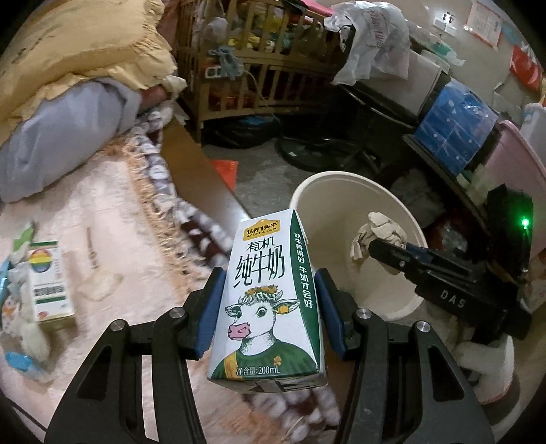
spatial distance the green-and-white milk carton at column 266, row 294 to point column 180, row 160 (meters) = 0.280
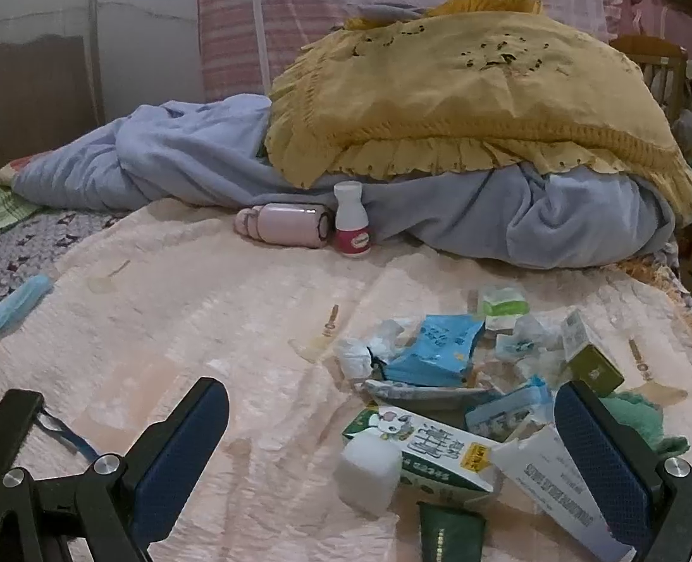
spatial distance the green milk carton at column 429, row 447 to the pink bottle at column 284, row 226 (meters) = 0.427
